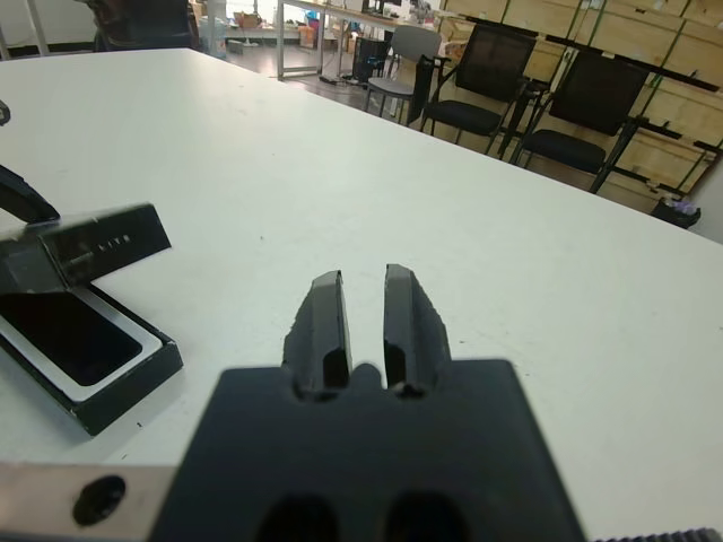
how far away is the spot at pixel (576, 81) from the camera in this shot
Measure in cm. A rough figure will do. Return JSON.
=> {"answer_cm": 204}
